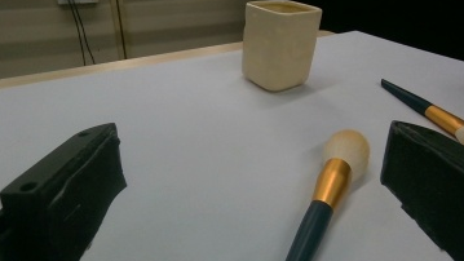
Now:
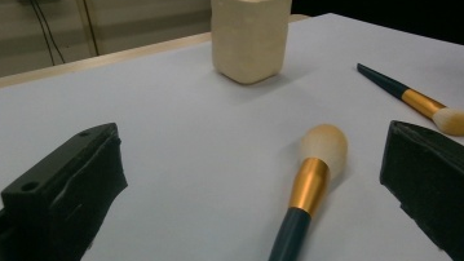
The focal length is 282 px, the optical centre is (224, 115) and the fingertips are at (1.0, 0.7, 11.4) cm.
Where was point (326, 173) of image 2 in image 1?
[348, 173]
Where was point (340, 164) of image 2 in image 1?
[362, 167]
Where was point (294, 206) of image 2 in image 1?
[317, 199]
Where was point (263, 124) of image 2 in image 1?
[288, 128]
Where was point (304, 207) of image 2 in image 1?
[327, 201]
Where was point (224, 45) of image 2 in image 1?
[254, 54]
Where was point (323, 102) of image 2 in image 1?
[347, 112]
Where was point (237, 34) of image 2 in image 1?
[268, 44]
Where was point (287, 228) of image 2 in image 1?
[309, 221]
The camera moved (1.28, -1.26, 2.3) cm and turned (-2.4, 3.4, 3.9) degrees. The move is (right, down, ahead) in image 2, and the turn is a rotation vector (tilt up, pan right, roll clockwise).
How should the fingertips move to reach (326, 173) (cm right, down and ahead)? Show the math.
Same point in image 1: (348, 173)
Lens distortion: small
With the camera's turn undone = (348, 173) rotated by (2.4, -3.4, -3.9) degrees = (331, 152)
Shift in y = 152 − 173 = -21 px
Pixels from centre = 152 − 115 = 37 px
Depth = (focal length × move down − pixels from centre × move ahead) ÷ shift = (282 × (-1.26) − 37 × 2.3) ÷ (-21) = (-355.32 − 85.1) ÷ (-21) = -440.42 ÷ (-21) = 21.0 cm
Right of the camera = (x − centre x) × depth ÷ focal length = (326 − 224) × 21.0 ÷ 282 = 7.6 cm
Down from the camera = (y − centre y) × depth ÷ focal length = (173 − 115) × 21.0 ÷ 282 = 4.3 cm
Offset = (right, down, depth) − fingertips = (7.6, 4.3, 21.0) − (1.0, 0.7, 11.4) = (6.6, 3.6, 9.6) cm
Is that point where the fingertips would close? no
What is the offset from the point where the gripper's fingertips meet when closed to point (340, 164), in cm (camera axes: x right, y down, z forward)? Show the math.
Same point in image 1: (362, 167)
Lens distortion: small
With the camera's turn undone = (362, 167) rotated by (2.4, -3.4, -3.9) degrees = (344, 145)
Shift in y = 145 − 164 = -19 px
Pixels from centre = 145 − 115 = 30 px
Depth = (focal length × move down − pixels from centre × move ahead) ÷ shift = (282 × (-1.26) − 30 × 2.3) ÷ (-19) = (-355.32 − 69) ÷ (-19) = -424.32 ÷ (-19) = 22.3 cm
Right of the camera = (x − centre x) × depth ÷ focal length = (340 − 224) × 22.3 ÷ 282 = 9.2 cm
Down from the camera = (y − centre y) × depth ÷ focal length = (164 − 115) × 22.3 ÷ 282 = 3.9 cm
Offset = (right, down, depth) − fingertips = (9.2, 3.9, 22.3) − (1.0, 0.7, 11.4) = (8.2, 3.2, 10.9) cm
Is that point where the fingertips would close? no
